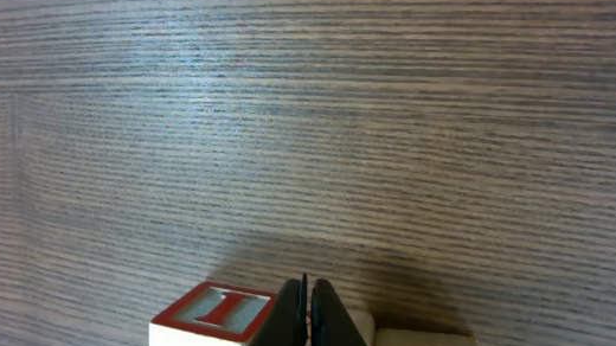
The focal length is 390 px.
is the point at (386,338) further away than 0.19m from cam
Return a boolean. Answer: False
Tell me how far into the scene the point at (177,171) sits, measured from the camera. Answer: 0.134m.
What's the camera depth reading for the point at (557,288)? Answer: 0.106m.
Has the point at (255,96) got more than 0.074m of space between it and the camera? Return a boolean. Answer: True
Find the depth of the point at (583,32). Answer: 0.098m.
The point at (602,12) and the point at (177,171): distance? Answer: 0.133m.
What's the range from the camera to the point at (597,166)? Answer: 0.100m.
